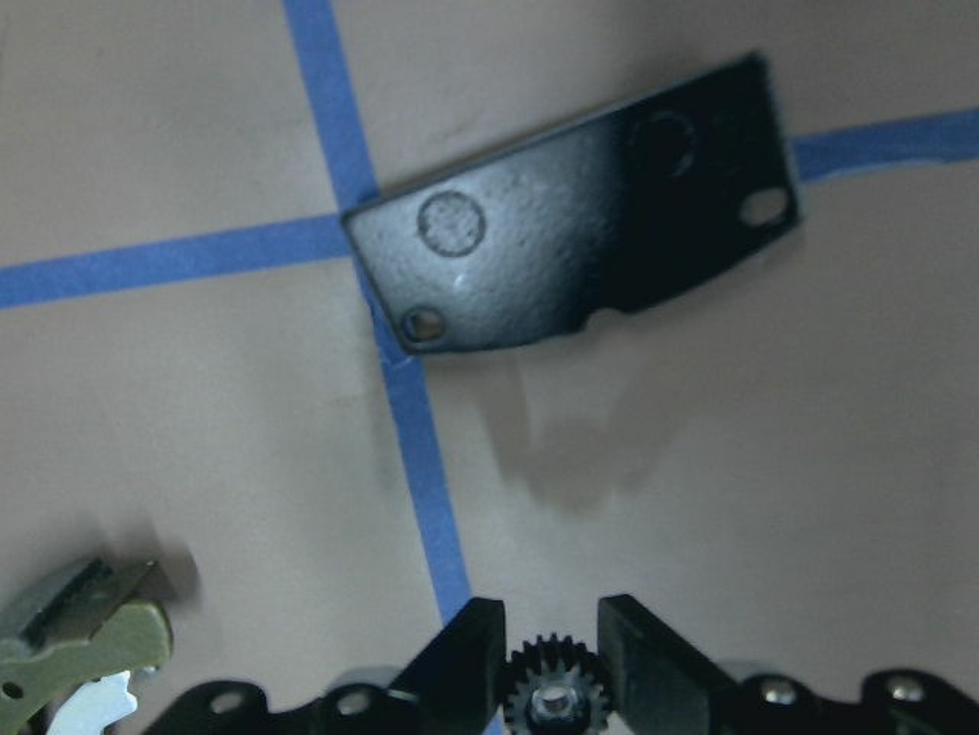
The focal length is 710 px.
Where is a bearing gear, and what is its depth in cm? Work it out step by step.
Pixel: (556, 677)
Edge pixels: (507, 684), (604, 684)
Size in the image = 604 − 507 = 97 px
True size ≈ 1.8 cm
Depth = focal length × true size / size in the image = 710 × 1.8 / 97 = 13.2 cm
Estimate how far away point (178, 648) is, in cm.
19.2
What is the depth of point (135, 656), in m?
0.166
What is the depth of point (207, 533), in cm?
17.8
